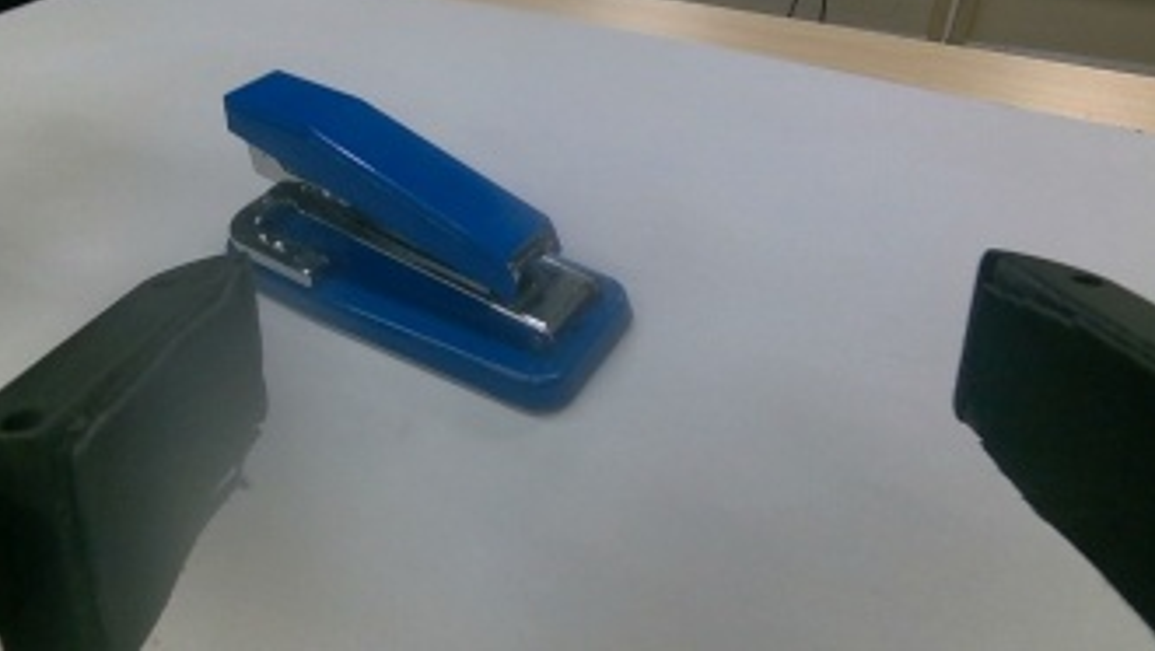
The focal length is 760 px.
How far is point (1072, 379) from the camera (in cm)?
7.4
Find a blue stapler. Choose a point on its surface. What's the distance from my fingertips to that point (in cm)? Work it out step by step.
Where the fingertips would meet: pixel (601, 274), depth: about 11.2 cm
Blue stapler: pixel (397, 246), depth: about 22.2 cm
Ahead = object depth - fingertip depth = 22.2 - 11.2 = 11.0 cm
Right of the fingertips: about -5.1 cm
Down from the fingertips: about -0.2 cm
Straight-line distance = sqrt(ahead^2 + right^2 + down^2) = sqrt(11.0^2 + (-5.1)^2 + (-0.2)^2) = 12.1 cm
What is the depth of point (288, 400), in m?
0.208
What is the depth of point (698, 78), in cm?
34.4
